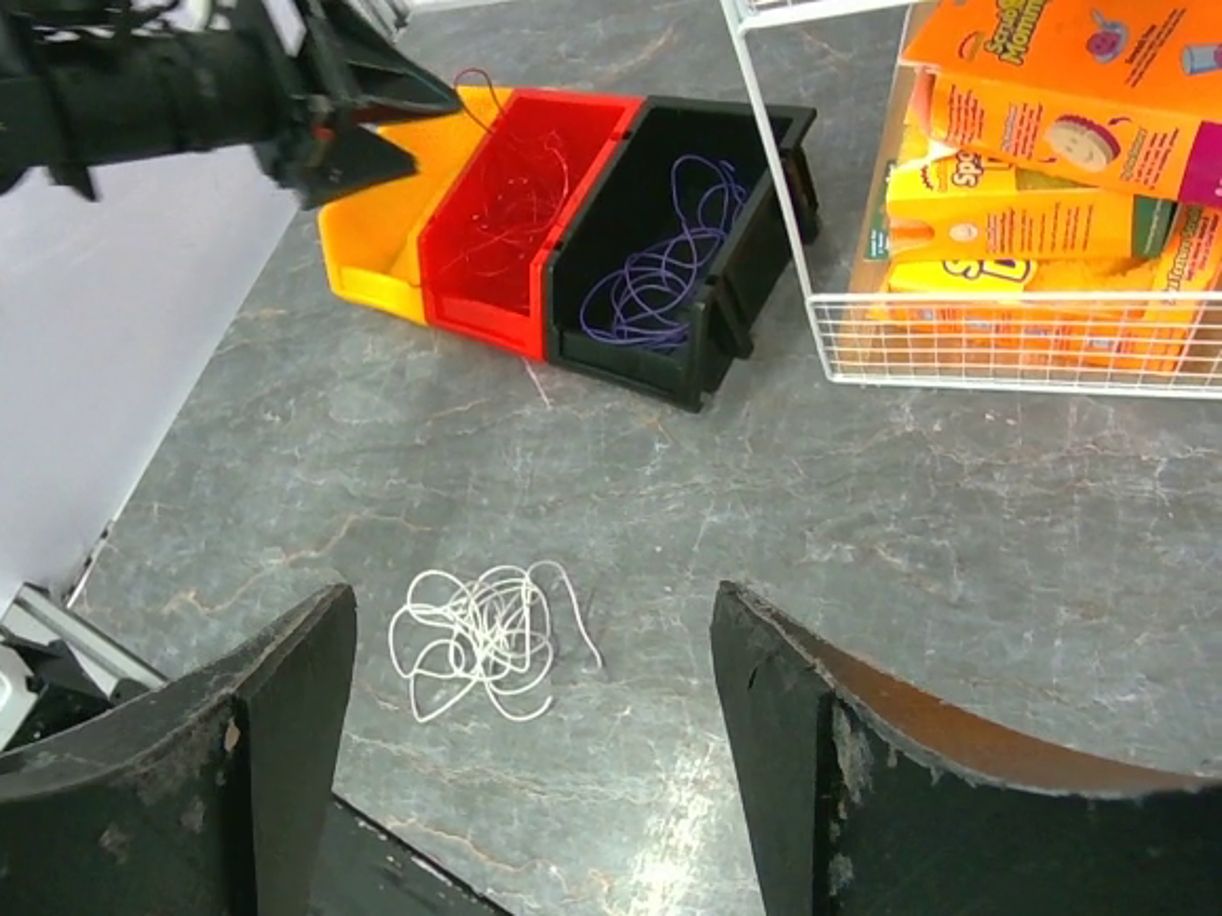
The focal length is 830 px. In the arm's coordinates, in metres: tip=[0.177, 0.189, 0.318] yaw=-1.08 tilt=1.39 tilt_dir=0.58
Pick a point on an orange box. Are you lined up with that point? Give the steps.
Orange box: at (1098, 93)
Spot straight below the gripper: (832, 810)
Gap right in the picture ≈ 0.169 m
Gap up in the picture ≈ 0.236 m
Picture right, in the arm's axes = (cos(yaw), sin(yaw)) = (cos(-1.08), sin(-1.08)) = (0.471, -0.882)
Picture up, in the arm's axes = (-sin(yaw), cos(yaw)) = (0.882, 0.471)
Move = gap right × picture right + gap up × picture up = 0.169 × (0.471, -0.882) + 0.236 × (0.882, 0.471) = (0.288, -0.038) m
Target = tip + move = (0.177, 0.189) + (0.288, -0.038) = (0.465, 0.151) m
Length of the move = √(0.288² + (-0.038)²) = 0.290 m
Lined up (within 0.02 m)? 0.290 ≥ 0.02, so no
